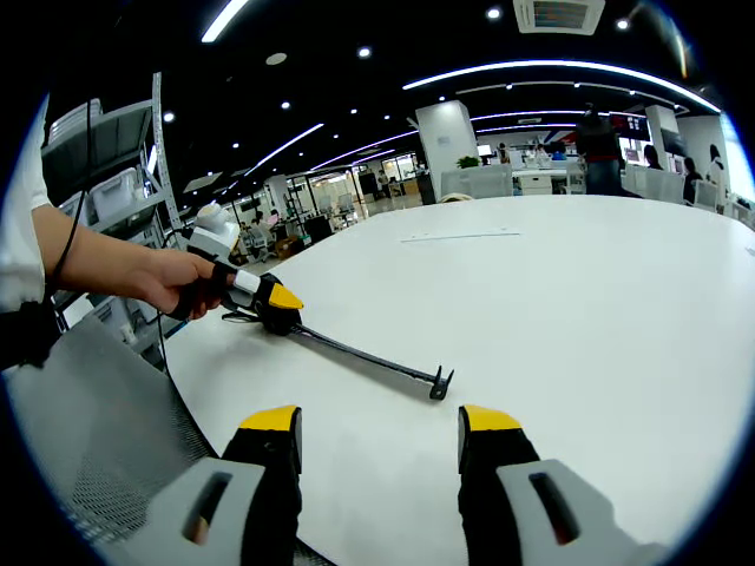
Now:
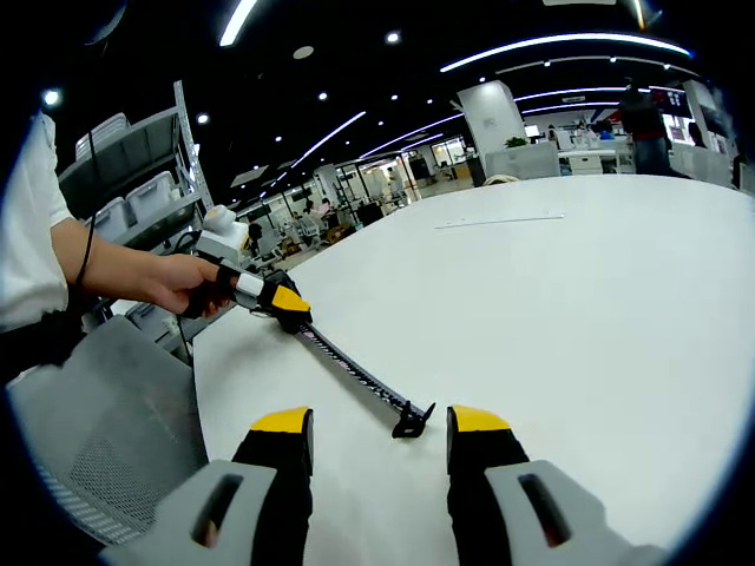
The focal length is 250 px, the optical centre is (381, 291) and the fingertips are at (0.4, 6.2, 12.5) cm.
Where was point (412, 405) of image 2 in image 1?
[441, 374]
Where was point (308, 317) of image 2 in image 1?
[298, 318]
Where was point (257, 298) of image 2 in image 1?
[253, 296]
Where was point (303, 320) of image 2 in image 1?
[295, 321]
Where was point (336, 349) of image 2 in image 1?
[342, 344]
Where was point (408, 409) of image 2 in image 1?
[437, 379]
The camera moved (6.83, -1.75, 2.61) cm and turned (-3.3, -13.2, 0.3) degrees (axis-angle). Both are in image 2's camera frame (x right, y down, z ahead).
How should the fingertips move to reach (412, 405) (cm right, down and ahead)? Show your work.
Same point in image 1: (441, 374)
Lens distortion: small
With the camera's turn undone = (441, 374) rotated by (3.3, 13.2, -0.3) degrees = (505, 364)
Parallax in x = 505 - 412 = 93 px
Pixels from centre = 505 - 381 = 124 px
Depth = (focal length * move right - pixels from centre * move ahead) / parallax = (250 * 6.83 - 124 * 2.61) / 93 = (1707.5 - 323.64) / 93 = 1383.86 / 93 = 14.9 cm
Right of the camera ~ 2.0 cm
Down from the camera ~ 7.4 cm
From the fingertips = (right, down, depth) - fingertips = (2.0, 7.4, 14.9) - (0.4, 6.2, 12.5) = (1.6, 1.2, 2.4) cm
Between the fingers? no
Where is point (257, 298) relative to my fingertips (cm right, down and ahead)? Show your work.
Same point in image 1: (253, 296)
Lens distortion: small
With the camera's turn undone = (253, 296) rotated by (3.3, 13.2, -0.3) degrees = (319, 282)
Parallax in x = 319 - 257 = 62 px
Pixels from centre = 319 - 381 = -62 px
Depth = (focal length * move right - pixels from centre * move ahead) / parallax = (250 * 6.83 - (-62) * 2.61) / 62 = (1707.5 - (-161.82)) / 62 = 1869.32 / 62 = 30.2 cm
Right of the camera ~ -16.4 cm
Down from the camera ~ 0.9 cm
From the fingertips = (right, down, depth) - fingertips = (-16.4, 0.9, 30.2) - (0.4, 6.2, 12.5) = (-16.8, -5.3, 17.7) cm
Between the fingers? no
